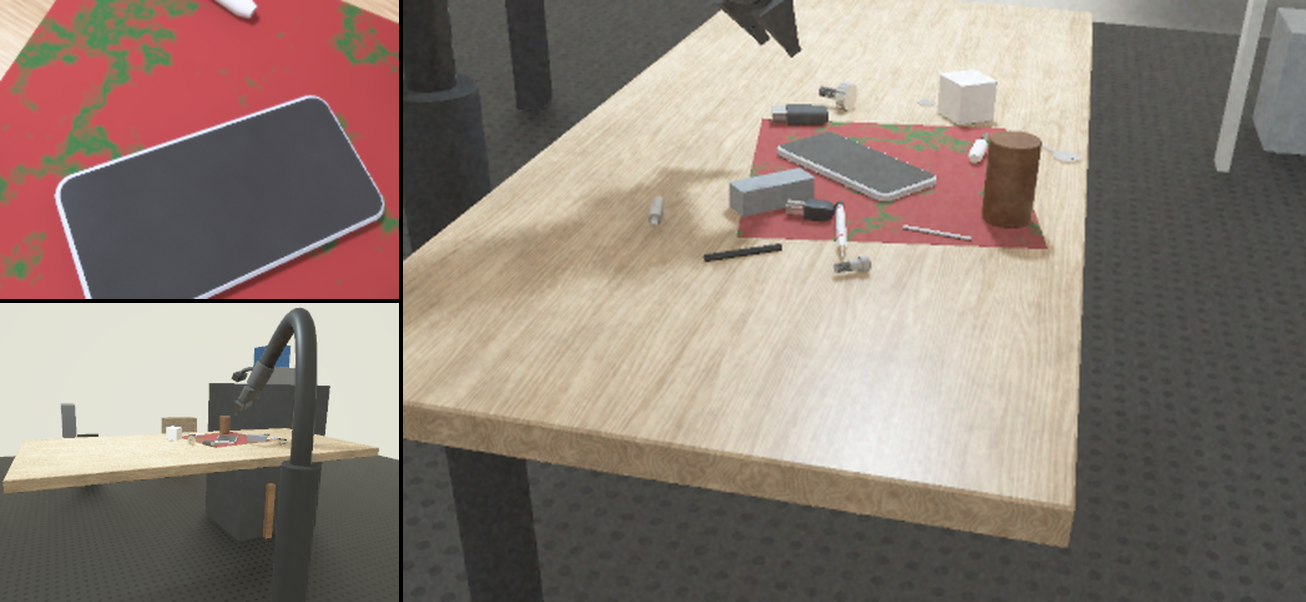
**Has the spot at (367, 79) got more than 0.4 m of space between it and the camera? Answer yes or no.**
No

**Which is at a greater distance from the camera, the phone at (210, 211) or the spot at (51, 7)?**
The spot at (51, 7)

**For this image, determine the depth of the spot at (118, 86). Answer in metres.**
0.244 m

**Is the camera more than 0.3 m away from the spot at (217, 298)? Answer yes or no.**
No

